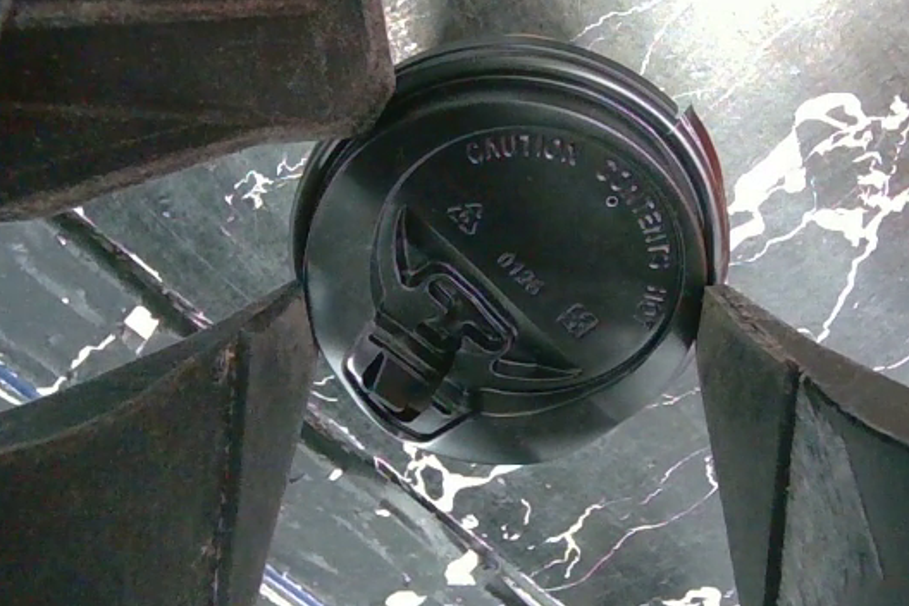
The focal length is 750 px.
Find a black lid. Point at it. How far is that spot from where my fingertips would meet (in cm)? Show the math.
Where the fingertips would meet: at (504, 299), depth ≈ 14.9 cm
Black lid: at (508, 224), depth ≈ 13.7 cm
Ahead = object depth − fingertip depth = 13.7 − 14.9 = -1.2 cm
Right of the fingertips ≈ 0.1 cm
Down from the fingertips ≈ -1.5 cm
Distance = √(ahead² + right² + down²) = √((-1.2)² + 0.1² + (-1.5)²) = 1.9 cm
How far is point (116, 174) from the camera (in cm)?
8.6
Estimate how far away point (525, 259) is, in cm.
14.0
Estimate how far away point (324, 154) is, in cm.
13.7
